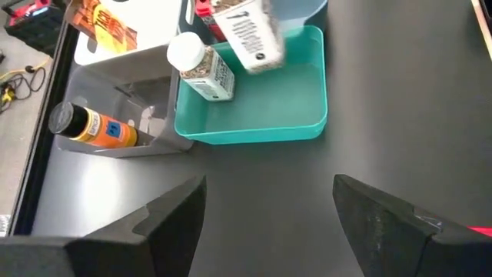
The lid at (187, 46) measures 4.4 centimeters across.
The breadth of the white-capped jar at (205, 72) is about 5.2 centimeters.
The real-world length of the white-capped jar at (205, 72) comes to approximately 11.1 centimeters.
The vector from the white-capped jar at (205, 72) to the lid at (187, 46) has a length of 3.6 centimeters.
